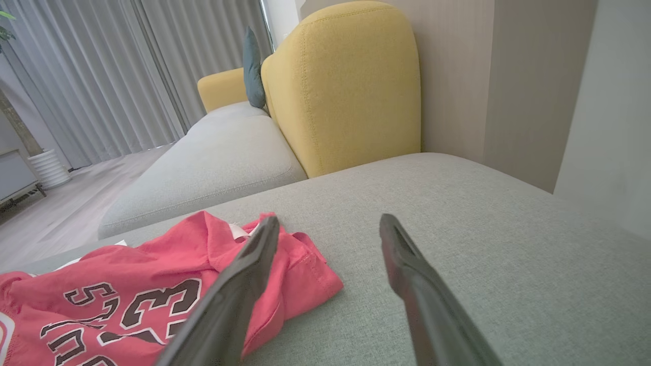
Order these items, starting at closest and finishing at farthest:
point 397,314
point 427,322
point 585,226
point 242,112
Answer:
point 427,322
point 397,314
point 585,226
point 242,112

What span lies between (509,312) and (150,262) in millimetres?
347

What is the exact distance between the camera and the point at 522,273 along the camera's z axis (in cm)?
22.6

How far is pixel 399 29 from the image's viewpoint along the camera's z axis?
20.99 inches

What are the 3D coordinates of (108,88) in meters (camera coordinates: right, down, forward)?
(-2.704, -1.423, 2.993)

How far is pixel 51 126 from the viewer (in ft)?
9.748

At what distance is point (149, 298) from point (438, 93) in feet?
2.142

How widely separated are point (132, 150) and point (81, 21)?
1.527 m

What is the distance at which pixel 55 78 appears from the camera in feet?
9.158

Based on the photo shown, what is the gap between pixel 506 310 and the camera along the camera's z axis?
201 millimetres

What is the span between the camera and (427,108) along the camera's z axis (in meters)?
0.625

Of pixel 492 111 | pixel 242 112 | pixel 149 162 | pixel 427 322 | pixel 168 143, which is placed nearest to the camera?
pixel 427 322

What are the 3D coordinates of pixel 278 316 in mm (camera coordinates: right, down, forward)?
(-37, 89, 196)

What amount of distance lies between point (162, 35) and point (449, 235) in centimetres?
396.5

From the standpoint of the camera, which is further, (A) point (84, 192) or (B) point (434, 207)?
(A) point (84, 192)

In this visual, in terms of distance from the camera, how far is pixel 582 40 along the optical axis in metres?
0.464

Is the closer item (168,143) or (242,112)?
(242,112)

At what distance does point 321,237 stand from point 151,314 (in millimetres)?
191

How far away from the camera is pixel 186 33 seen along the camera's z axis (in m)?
2.985

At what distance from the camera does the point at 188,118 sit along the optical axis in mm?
3360

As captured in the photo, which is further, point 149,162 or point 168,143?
point 168,143

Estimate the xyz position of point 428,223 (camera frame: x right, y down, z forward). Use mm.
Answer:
(125, 25, 304)

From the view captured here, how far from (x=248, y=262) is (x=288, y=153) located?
75.0 centimetres
